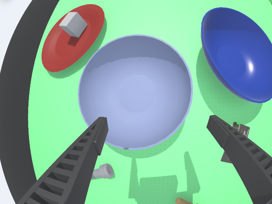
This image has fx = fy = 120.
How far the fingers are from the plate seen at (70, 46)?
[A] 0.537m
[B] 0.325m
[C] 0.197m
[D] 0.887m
[B]
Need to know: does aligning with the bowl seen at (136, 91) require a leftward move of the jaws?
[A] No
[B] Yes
[B]
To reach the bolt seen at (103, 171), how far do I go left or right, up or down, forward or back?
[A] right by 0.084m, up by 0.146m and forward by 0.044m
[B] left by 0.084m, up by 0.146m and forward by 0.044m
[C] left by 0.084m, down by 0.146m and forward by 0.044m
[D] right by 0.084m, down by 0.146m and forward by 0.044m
[C]
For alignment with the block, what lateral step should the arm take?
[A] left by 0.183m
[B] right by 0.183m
[A]
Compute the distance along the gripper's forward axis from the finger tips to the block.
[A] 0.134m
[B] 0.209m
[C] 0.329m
[B]
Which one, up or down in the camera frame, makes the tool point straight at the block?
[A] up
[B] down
[A]
